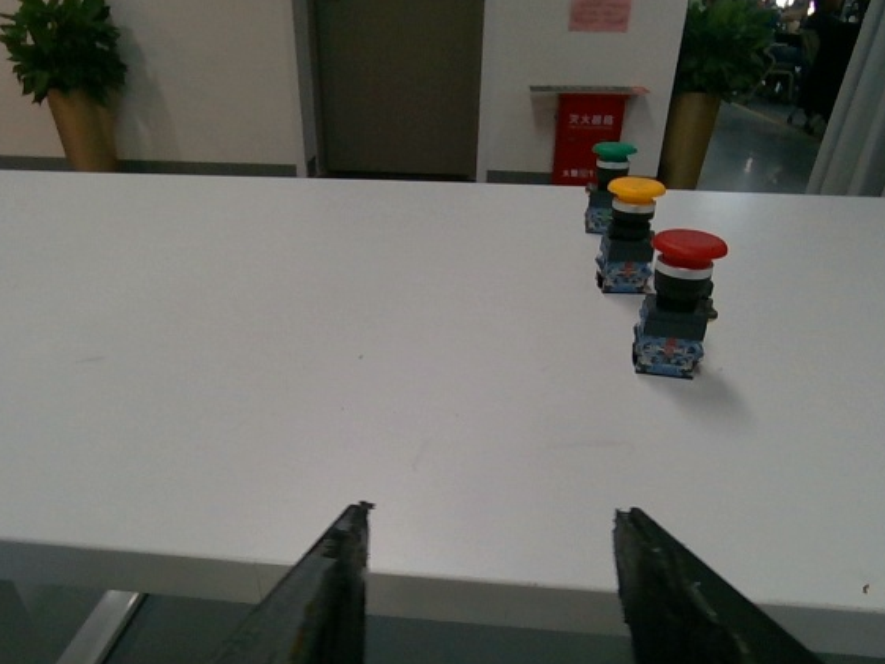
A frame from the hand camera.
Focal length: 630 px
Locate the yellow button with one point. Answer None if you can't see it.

(x=631, y=235)

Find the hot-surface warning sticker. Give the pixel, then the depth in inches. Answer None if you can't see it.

None

